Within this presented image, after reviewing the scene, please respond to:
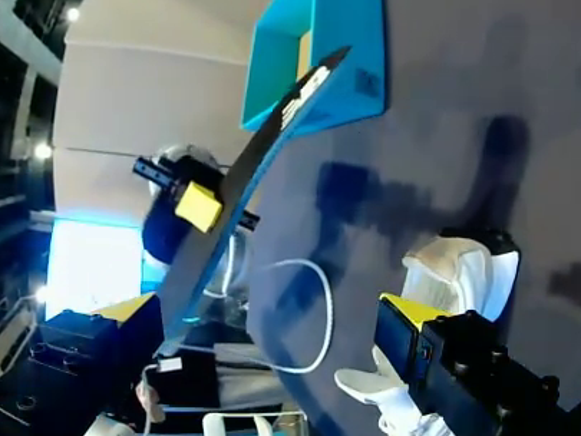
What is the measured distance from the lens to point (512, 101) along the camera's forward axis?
242 millimetres

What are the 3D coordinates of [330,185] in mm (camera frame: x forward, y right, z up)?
(593, 80, 63)

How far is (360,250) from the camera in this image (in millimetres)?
492

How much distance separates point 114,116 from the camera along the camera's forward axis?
156.5cm

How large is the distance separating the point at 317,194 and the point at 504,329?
461 millimetres

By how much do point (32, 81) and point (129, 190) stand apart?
13.173 feet

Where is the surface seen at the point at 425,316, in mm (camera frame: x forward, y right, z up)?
(89, 44, -33)

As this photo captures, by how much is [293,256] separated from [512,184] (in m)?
0.543

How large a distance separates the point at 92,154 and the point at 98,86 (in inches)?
17.34

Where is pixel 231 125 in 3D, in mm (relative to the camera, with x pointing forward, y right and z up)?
(1837, -373, 588)

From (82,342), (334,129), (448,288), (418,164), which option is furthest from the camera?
(334,129)

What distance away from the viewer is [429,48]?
347 mm

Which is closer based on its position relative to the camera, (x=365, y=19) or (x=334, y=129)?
(x=365, y=19)

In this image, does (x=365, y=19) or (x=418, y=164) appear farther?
(x=365, y=19)

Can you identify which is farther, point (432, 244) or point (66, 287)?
point (66, 287)

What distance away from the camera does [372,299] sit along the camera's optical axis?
0.453 metres

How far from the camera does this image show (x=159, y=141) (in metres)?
1.730

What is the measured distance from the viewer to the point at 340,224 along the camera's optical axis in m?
0.555

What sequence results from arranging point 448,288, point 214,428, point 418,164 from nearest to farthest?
point 448,288 → point 418,164 → point 214,428

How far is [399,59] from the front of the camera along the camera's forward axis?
0.406 meters

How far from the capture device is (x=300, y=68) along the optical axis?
0.740m

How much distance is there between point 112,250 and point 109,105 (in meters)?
0.919

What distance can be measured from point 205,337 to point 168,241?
1.992m
